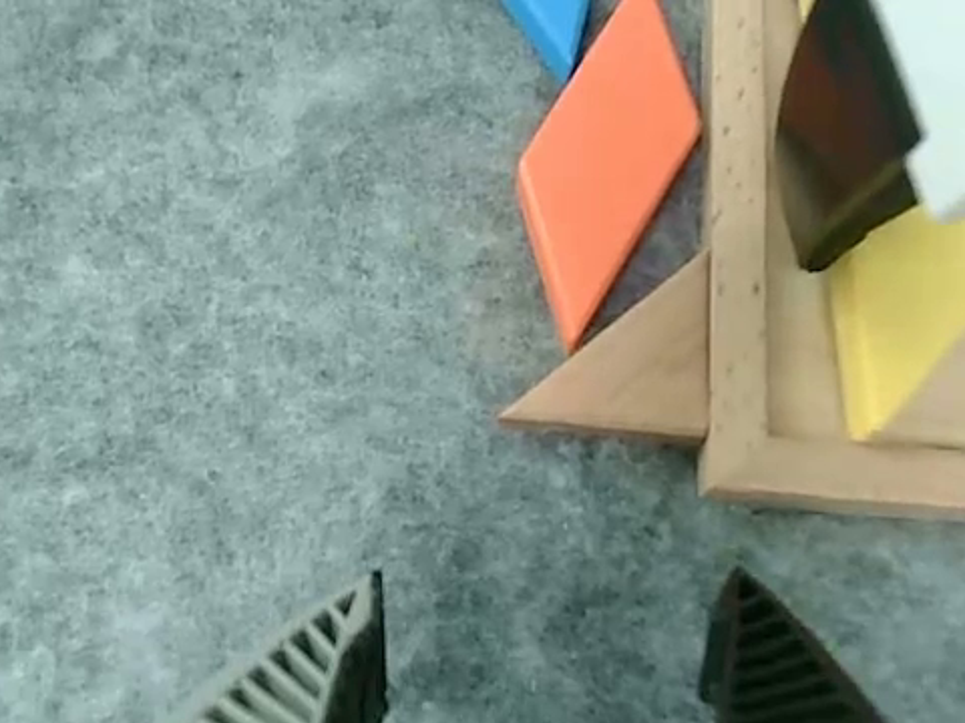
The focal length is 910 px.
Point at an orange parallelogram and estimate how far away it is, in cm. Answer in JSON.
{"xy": [610, 161], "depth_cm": 14.8}
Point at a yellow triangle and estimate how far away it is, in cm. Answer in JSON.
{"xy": [929, 294], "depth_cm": 12.3}
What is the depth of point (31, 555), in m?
0.136
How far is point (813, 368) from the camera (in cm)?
14.2
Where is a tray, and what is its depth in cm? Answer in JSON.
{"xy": [736, 302], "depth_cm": 14.2}
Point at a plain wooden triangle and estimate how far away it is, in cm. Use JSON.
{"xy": [630, 378], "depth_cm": 13.9}
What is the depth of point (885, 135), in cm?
10.3
